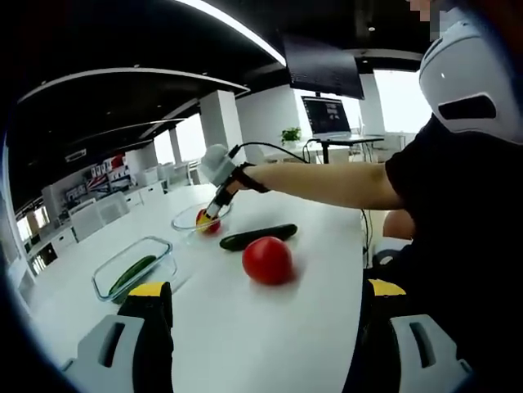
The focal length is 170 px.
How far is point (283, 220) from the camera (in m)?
0.443
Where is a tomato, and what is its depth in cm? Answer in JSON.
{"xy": [265, 258], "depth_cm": 23.0}
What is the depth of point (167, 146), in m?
5.192
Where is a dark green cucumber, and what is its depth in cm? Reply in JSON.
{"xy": [237, 241], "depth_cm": 34.8}
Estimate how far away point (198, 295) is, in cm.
24.0
